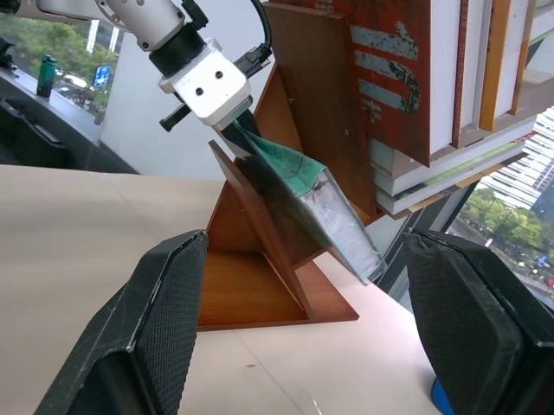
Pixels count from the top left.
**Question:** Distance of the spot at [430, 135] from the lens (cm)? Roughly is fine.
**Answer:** 26

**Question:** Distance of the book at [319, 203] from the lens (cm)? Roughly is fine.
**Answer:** 26

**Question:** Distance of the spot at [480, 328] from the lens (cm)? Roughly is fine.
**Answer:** 6

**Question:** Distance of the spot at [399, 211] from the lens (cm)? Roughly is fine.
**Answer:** 36

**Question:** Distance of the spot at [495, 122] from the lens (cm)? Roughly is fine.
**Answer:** 30

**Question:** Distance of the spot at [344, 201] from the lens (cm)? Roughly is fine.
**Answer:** 27

